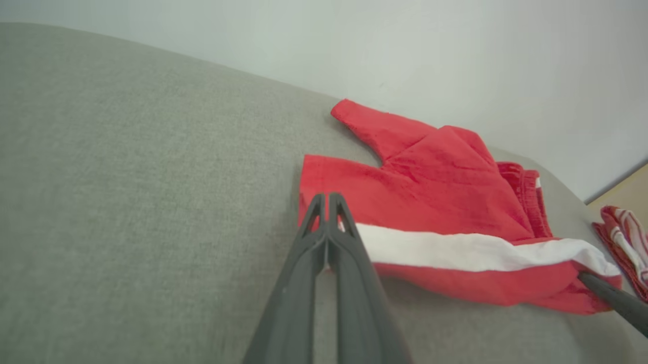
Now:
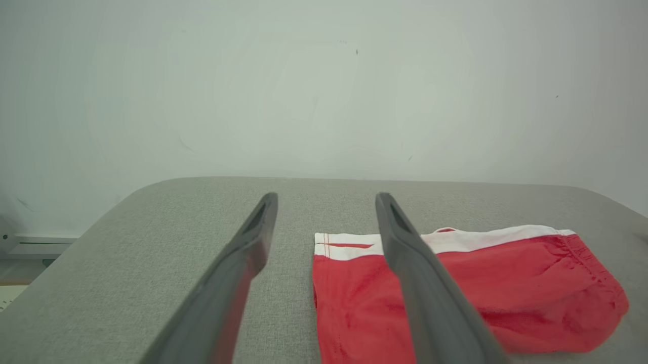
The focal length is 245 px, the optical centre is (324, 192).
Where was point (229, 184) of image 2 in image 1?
[119, 47]
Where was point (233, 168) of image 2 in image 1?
[144, 36]
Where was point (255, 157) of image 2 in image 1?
[179, 28]
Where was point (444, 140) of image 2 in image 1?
[426, 74]
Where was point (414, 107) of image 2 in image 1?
[407, 18]
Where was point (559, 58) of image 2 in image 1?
[573, 14]
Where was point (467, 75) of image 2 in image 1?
out of view
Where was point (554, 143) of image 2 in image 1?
[525, 111]
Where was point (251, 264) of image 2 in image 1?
on the gripper
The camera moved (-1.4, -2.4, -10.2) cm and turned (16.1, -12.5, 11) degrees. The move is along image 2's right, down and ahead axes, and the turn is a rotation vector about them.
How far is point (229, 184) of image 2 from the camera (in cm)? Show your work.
In image 1: (119, 47)
Lens distortion: too large to triangulate
Estimated depth ≈ 44.4 cm
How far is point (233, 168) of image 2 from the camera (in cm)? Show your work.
In image 1: (144, 36)
Lens distortion: too large to triangulate
Estimated depth ≈ 62.3 cm
